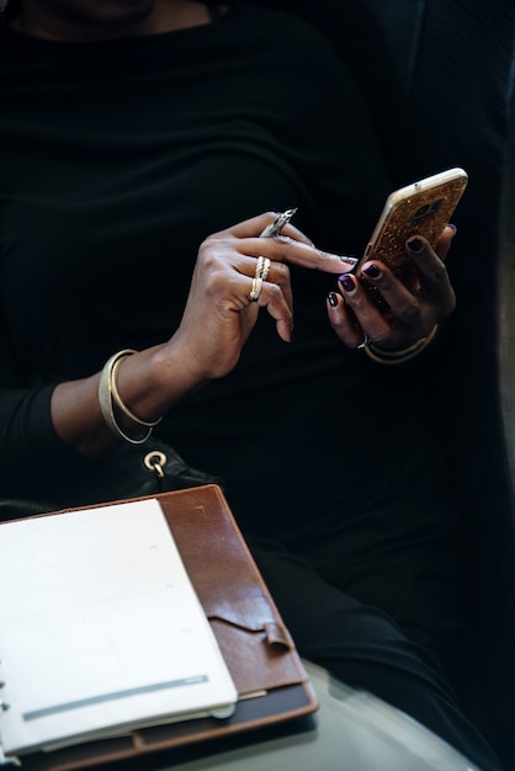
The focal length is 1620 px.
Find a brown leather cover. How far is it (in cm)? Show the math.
Pixel: (232, 629)
Endpoints: (170, 748), (224, 496)
Span in the image = √((224 − 170)² + (748 − 496)²) = 258 px
True span ≈ 17.7 cm
Depth = focal length × true span ÷ span in the image = 1620 × 17.7 ÷ 258 = 111.1 cm
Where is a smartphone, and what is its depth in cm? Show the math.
Pixel: (412, 221)
Endpoints: (365, 285), (457, 166)
Span in the image = √((457 − 365)² + (285 − 166)²) = 150 px
True span ≈ 11.4 cm
Depth = focal length × true span ÷ span in the image = 1620 × 11.4 ÷ 150 = 123.1 cm
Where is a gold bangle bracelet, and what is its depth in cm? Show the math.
Pixel: (110, 399)
Endpoints: (106, 361), (126, 441)
Span in the image = √((126 − 106)² + (441 − 361)²) = 82 px
True span ≈ 6.9 cm
Depth = focal length × true span ÷ span in the image = 1620 × 6.9 ÷ 82 = 136.3 cm
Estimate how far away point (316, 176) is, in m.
1.49
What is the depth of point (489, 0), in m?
1.40
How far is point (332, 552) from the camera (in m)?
1.46
